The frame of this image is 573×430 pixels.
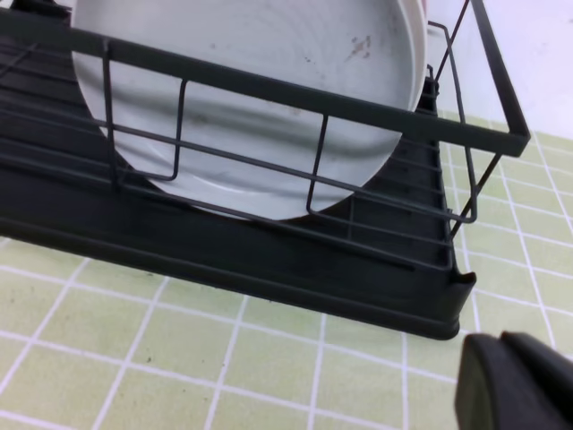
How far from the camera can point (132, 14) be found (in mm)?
311

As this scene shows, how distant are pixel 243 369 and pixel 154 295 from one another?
6.7 centimetres

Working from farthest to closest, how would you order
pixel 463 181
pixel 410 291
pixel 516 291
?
pixel 463 181, pixel 516 291, pixel 410 291

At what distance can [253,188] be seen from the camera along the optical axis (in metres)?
0.35

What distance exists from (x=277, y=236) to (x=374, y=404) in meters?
0.12

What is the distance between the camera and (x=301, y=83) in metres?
0.33

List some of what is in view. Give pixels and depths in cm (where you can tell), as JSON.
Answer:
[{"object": "shelf", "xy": [268, 260], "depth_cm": 32.6}, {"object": "plate", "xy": [259, 107]}]

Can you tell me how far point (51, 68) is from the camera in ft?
1.43

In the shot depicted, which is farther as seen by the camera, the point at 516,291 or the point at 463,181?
the point at 463,181

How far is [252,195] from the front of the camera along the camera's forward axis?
13.80 inches

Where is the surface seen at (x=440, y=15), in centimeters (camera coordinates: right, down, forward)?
(15.1, -20.1, 51.2)

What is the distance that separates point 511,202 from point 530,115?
15.4 centimetres

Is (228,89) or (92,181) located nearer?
(228,89)

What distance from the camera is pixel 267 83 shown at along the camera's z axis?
0.26 meters

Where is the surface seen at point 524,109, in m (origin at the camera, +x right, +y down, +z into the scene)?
(0.247, -0.121, 0.550)

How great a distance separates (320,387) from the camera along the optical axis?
277mm

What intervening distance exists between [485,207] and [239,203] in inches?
8.27

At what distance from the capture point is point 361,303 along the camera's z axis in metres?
0.31
